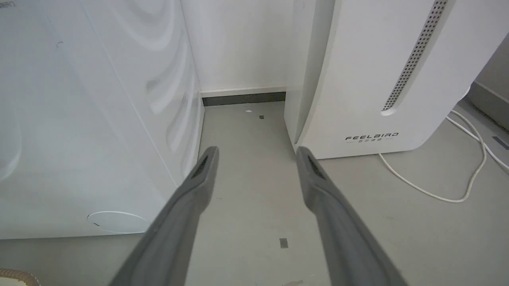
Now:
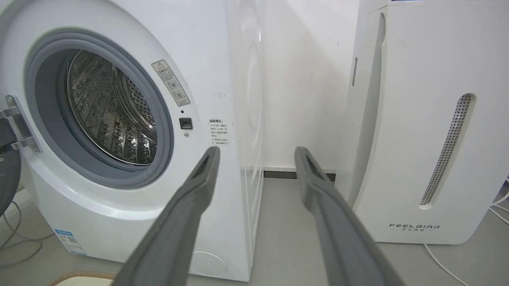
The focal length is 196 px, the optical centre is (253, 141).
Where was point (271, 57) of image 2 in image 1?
out of view
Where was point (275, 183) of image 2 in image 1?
[219, 109]
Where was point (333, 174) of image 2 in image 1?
[283, 93]
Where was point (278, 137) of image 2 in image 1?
[212, 49]
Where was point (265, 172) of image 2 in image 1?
[204, 99]
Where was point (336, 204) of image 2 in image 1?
on the gripper
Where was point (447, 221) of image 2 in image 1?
[407, 126]
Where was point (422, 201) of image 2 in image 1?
[384, 107]
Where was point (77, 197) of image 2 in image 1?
out of view
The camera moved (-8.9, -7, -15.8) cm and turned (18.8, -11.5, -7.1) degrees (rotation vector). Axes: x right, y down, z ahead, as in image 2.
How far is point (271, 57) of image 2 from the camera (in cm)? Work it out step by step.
Match in image 1: out of view, so can't triangulate
Depth by eye: about 76.6 cm
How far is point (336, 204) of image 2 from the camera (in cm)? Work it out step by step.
Match in image 1: it moves with the camera, so can't triangulate
Depth by eye: about 7.6 cm
